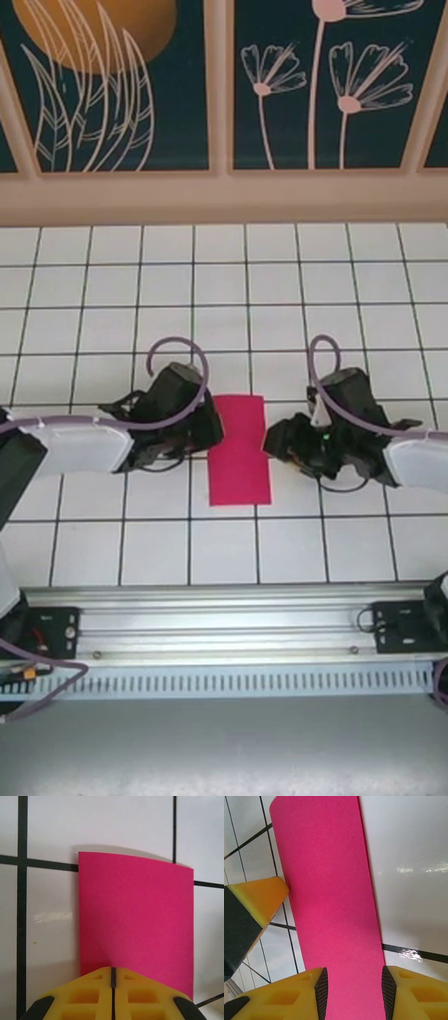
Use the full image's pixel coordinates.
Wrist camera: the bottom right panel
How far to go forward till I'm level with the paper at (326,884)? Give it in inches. About 2.4 in.
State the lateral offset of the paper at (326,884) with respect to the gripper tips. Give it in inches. For the paper at (326,884): 0.8 in to the left.
